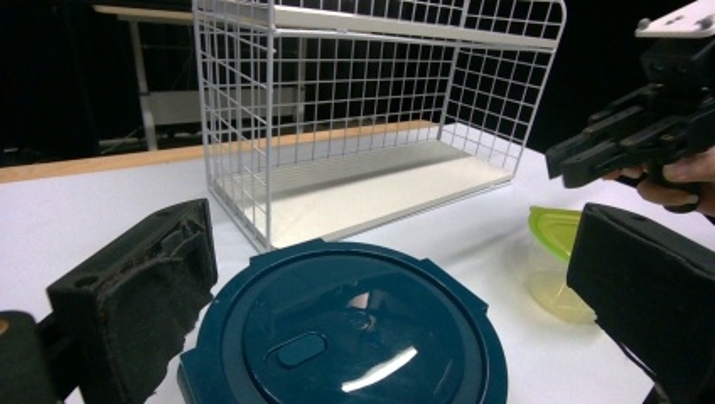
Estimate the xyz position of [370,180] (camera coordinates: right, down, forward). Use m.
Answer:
(0.016, -0.027, 0.462)

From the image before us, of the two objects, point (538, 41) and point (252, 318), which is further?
point (538, 41)

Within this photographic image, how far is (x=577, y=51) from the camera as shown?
1082mm

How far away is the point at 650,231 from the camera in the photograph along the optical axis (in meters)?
0.077

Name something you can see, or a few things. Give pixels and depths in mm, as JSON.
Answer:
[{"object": "blue lid", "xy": [354, 335], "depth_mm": 176}]

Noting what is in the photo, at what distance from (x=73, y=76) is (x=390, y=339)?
1757 millimetres

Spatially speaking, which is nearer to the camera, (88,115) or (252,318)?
(252,318)

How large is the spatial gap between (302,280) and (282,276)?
12 mm

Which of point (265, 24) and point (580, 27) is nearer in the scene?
point (265, 24)

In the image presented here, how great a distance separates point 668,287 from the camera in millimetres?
69

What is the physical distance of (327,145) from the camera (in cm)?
59.5

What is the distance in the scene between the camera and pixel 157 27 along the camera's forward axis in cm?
180.2

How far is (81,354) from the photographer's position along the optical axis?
55mm

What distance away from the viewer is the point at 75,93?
1437mm

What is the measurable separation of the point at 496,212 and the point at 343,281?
0.308m

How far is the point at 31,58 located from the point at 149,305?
1864mm

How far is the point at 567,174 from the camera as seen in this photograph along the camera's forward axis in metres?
0.279

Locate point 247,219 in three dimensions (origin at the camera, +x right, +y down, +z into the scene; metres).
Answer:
(-0.107, 0.017, 0.355)
